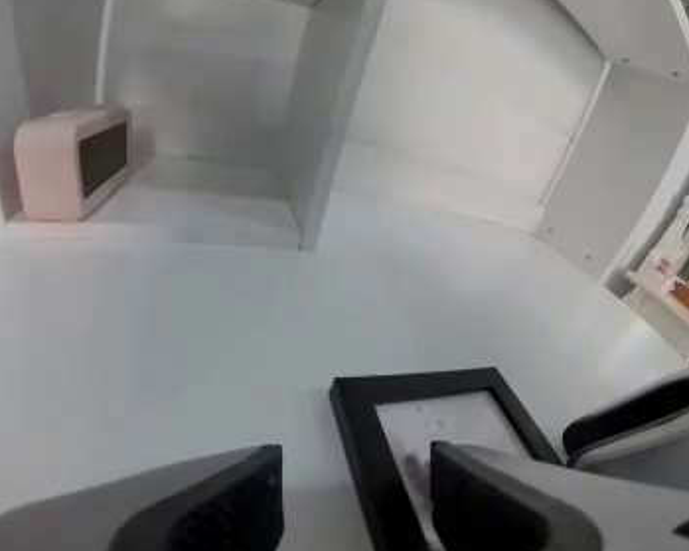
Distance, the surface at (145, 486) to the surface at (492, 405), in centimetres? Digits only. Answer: 17.0
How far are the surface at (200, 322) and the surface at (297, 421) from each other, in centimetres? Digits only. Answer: 8.0
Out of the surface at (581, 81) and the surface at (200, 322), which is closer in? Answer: surface at (200, 322)
